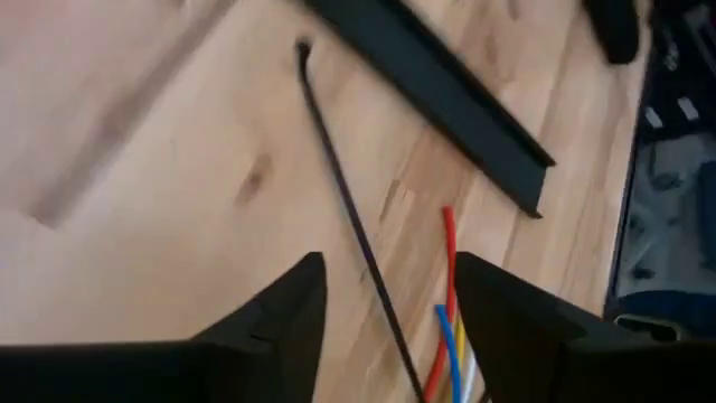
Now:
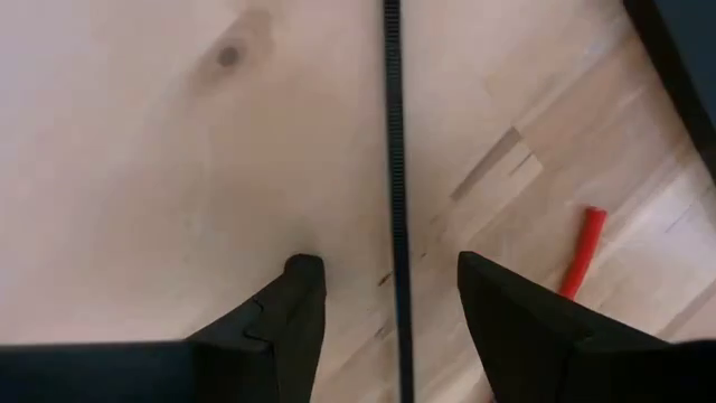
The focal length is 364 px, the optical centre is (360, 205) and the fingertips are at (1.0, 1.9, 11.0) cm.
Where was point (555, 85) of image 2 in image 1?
[405, 155]
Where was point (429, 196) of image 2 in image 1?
[370, 223]
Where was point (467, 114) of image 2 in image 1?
[371, 178]
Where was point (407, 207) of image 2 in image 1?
[364, 229]
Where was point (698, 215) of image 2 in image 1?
[488, 196]
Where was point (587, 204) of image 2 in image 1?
[441, 205]
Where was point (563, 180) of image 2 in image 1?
[425, 197]
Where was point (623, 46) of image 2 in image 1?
[425, 128]
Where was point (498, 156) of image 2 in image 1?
[393, 194]
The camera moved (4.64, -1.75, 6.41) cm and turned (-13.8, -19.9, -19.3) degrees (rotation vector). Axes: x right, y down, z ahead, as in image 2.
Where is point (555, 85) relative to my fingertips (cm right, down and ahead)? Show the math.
In image 1: (405, 155)
Lens distortion: small, but the shift is too small to rely on once the turn is undone
Estimated depth ≈ 9.4 cm
Right of the camera = (x - centre x) × depth / focal length = (555 - 360) × 9.4 / 364 = 5.0 cm
Down from the camera = (y - centre y) × depth / focal length = (85 - 205) × 9.4 / 364 = -3.1 cm
From the fingertips = (right, down, depth) - fingertips = (5.0, -3.1, 9.4) - (1.0, 1.9, 11.0) = (4.0, -5.0, -1.6) cm
Is that point where the fingertips would close? no
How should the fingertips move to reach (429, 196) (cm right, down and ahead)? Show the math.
In image 1: (370, 223)
Lens distortion: small
With the camera's turn undone = (370, 223) rotated by (13.8, 19.9, 19.3) degrees = (511, 159)
Parallax in x = 511 - 429 = 82 px
Pixels from centre = 511 - 360 = 151 px
Depth = (focal length × move right - pixels from centre × move ahead) / parallax = (364 × 4.64 - 151 × 6.41) / 82 = (1688.96 - 967.91) / 82 = 721.05 / 82 = 8.8 cm
Right of the camera = (x - centre x) × depth / focal length = (429 - 360) × 8.8 / 364 = 1.7 cm
Down from the camera = (y - centre y) × depth / focal length = (196 - 205) × 8.8 / 364 = -0.2 cm
From the fingertips = (right, down, depth) - fingertips = (1.7, -0.2, 8.8) - (1.0, 1.9, 11.0) = (0.7, -2.1, -2.2) cm
Is that point where the fingertips would close? no
